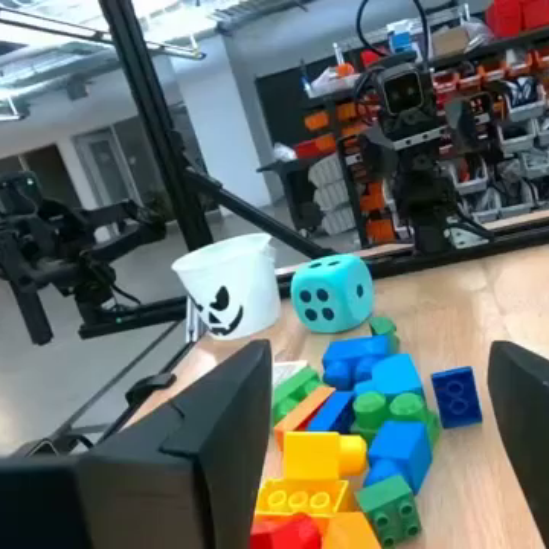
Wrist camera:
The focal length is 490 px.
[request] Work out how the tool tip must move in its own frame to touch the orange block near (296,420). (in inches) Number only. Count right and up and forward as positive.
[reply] -1.8, -7.5, 9.2
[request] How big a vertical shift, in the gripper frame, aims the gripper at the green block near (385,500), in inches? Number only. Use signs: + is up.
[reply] -6.9
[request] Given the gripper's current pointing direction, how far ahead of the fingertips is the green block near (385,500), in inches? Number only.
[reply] 5.3
